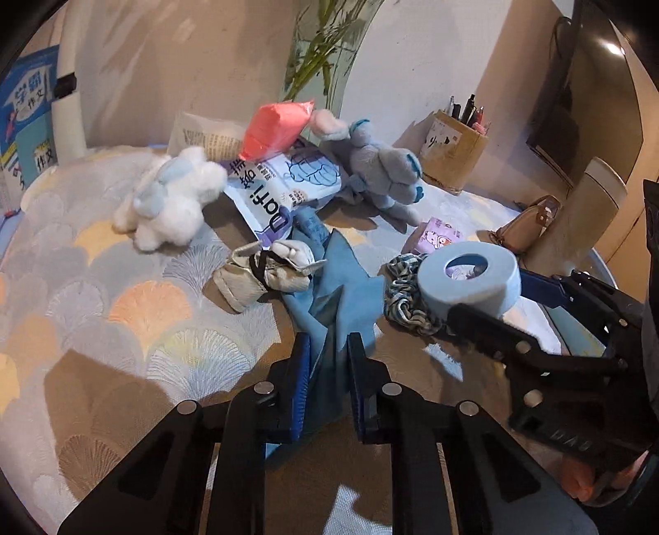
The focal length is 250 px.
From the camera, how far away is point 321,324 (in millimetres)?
129

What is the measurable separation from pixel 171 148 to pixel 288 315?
15.9cm

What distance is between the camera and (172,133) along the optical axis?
0.476 feet

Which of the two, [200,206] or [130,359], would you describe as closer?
[130,359]

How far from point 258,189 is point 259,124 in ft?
0.145

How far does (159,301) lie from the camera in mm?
124

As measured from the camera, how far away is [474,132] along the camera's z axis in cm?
27.6

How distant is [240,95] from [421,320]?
33.2cm

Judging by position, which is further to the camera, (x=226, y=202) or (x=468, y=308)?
(x=226, y=202)

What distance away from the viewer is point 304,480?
86mm

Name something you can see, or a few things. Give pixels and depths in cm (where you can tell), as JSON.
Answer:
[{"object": "striped scrunchie", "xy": [404, 304], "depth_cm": 15.3}, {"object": "red packet", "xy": [276, 127], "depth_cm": 13.6}, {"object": "patterned tablecloth", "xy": [103, 288]}, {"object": "tissue pack", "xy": [284, 185], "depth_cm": 16.0}, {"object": "white plush", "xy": [173, 197], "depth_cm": 13.2}, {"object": "beige pouch", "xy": [263, 275], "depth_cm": 13.1}]

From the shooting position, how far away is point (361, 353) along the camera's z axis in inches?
3.95

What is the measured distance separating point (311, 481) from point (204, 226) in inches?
6.94

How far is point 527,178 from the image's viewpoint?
472 mm

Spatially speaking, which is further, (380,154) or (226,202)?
(226,202)

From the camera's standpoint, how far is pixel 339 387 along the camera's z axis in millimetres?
106

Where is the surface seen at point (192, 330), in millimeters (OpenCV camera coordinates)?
(-72, 30, 120)

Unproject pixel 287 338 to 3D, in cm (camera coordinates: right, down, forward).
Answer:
(-2.1, 3.5, 13.4)
